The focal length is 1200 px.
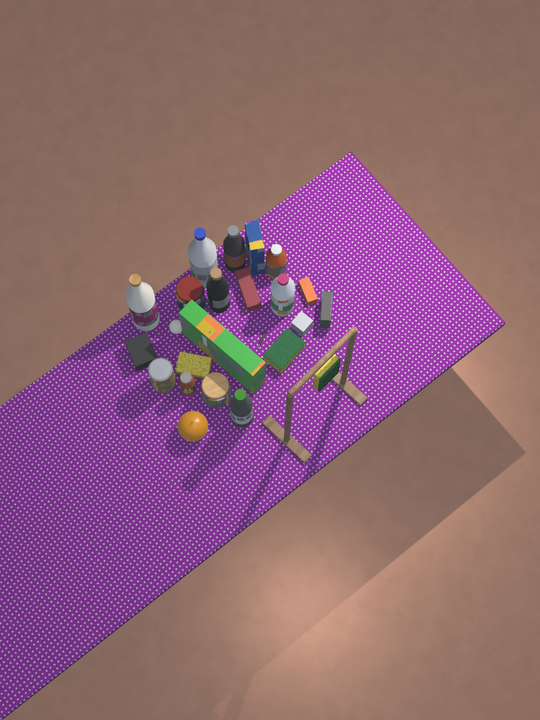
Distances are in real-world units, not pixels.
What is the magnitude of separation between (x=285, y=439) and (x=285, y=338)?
11.18 inches

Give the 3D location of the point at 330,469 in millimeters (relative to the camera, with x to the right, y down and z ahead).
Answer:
(198, 356, 3897)

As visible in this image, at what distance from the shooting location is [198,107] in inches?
168.85

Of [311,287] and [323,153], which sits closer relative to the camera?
[311,287]

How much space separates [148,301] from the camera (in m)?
3.163

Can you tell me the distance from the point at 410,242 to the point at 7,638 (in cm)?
154.6

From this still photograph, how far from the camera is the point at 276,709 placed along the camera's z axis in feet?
12.047

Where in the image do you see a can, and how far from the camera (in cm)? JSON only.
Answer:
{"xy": [162, 375], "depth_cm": 318.1}

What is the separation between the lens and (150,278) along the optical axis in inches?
161.16

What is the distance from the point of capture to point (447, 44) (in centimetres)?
436.9

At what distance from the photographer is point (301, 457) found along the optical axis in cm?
322.7

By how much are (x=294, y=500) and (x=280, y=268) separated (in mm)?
901

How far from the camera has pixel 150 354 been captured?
3.280m

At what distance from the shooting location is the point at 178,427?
3213 millimetres

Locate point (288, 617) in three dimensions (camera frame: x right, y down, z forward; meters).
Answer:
(0.058, 0.808, 3.755)

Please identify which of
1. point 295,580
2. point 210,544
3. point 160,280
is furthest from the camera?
point 160,280

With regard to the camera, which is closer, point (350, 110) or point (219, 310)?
point (219, 310)

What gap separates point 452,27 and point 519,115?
42.7cm

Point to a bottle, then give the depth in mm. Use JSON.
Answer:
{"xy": [187, 384], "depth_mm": 3207}
